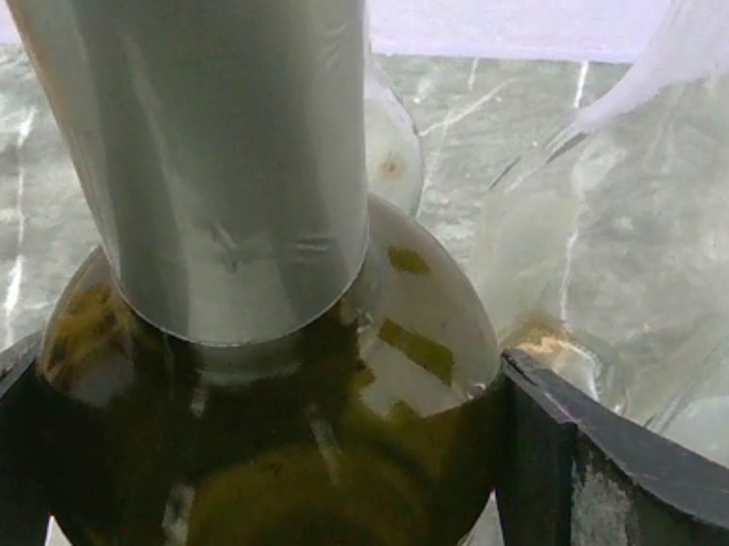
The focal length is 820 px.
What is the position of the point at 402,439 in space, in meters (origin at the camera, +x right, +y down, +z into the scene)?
(0.004, 0.020, 0.097)

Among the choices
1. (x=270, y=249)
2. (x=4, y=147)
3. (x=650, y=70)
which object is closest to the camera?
(x=270, y=249)

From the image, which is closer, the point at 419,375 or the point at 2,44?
the point at 419,375

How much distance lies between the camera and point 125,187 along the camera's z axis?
0.215 feet

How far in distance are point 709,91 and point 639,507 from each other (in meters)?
0.149

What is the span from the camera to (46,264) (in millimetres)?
394

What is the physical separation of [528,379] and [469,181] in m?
0.335

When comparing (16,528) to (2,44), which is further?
(2,44)

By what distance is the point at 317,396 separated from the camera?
0.090 m

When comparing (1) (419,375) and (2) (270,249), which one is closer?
(2) (270,249)

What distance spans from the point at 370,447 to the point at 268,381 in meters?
0.015

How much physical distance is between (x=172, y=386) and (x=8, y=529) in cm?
4.2

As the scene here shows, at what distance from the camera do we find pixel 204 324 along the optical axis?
0.259 ft

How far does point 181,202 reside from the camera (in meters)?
0.065

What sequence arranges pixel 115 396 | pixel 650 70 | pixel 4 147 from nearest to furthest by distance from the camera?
pixel 115 396 → pixel 650 70 → pixel 4 147

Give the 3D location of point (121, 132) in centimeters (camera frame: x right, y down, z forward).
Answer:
(-1.8, -1.0, 6.0)

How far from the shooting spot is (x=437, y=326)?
0.101 metres

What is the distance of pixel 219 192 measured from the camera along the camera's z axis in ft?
0.214

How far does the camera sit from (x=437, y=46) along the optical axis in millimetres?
514

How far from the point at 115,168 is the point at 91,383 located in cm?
4.3

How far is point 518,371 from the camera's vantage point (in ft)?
0.425

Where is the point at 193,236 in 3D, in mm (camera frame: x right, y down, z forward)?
(-15, -3, 69)

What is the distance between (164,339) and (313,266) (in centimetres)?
1.9
